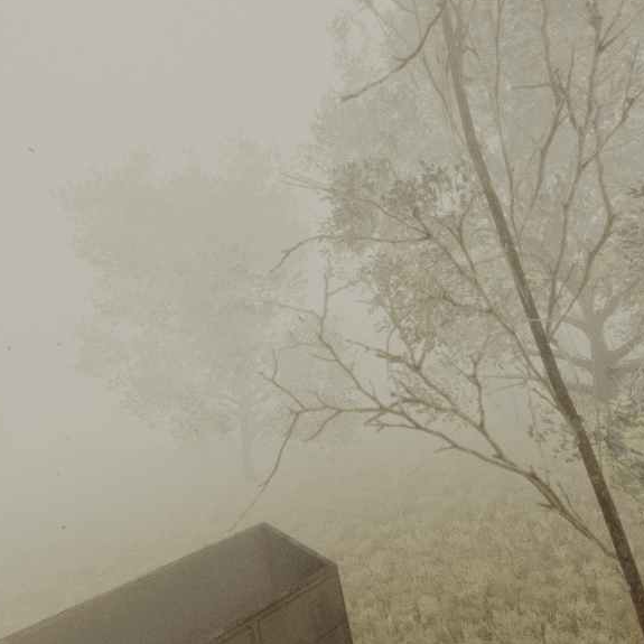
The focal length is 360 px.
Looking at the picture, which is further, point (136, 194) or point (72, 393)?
point (72, 393)

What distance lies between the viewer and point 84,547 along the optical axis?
14.5 meters

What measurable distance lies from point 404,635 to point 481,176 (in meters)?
8.15

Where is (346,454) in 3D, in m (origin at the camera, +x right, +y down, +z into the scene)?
(1.35, 7.52, 20.41)

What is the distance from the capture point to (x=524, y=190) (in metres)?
11.5

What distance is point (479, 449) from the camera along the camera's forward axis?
16118mm

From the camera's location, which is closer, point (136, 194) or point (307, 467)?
point (136, 194)

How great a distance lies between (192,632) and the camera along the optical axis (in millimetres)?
6644

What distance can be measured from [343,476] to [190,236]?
14.2m

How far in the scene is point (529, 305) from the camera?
466 cm

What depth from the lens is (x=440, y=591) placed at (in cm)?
806

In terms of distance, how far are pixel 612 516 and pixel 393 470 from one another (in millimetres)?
12463

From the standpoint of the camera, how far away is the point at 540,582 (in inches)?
315

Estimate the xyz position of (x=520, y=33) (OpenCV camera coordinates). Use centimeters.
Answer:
(410, -601, 766)

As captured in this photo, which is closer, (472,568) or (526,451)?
(472,568)

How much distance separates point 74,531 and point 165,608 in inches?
538

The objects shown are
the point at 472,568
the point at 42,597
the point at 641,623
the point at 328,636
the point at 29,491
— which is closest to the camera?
the point at 641,623

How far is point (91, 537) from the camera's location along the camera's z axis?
15.1 m

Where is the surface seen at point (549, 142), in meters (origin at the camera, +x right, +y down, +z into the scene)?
(2.60, -2.06, 4.25)

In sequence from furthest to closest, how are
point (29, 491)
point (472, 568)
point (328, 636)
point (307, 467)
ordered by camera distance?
point (29, 491)
point (307, 467)
point (472, 568)
point (328, 636)

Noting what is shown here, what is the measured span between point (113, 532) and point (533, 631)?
671 inches

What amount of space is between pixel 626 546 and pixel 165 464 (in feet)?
95.1

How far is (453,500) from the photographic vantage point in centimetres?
1213
